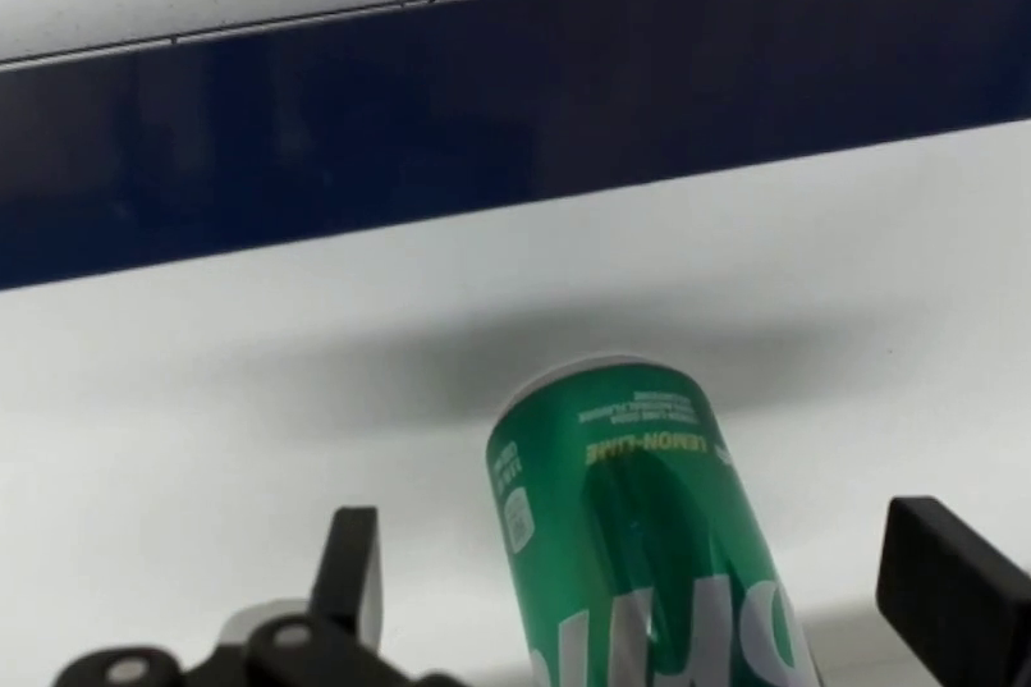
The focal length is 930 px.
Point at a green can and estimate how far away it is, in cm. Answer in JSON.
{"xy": [665, 639], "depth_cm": 17.5}
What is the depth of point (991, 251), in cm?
21.4
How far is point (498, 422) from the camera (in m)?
0.23
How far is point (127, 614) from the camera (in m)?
0.28
